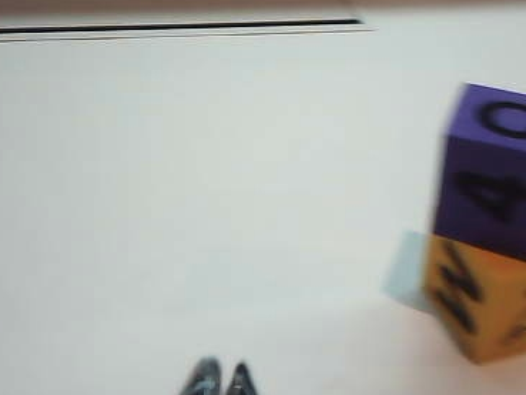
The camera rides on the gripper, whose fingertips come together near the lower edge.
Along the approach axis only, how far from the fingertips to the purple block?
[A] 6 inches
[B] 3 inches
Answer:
[A] 6 inches
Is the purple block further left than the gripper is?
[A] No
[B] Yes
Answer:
[A] No
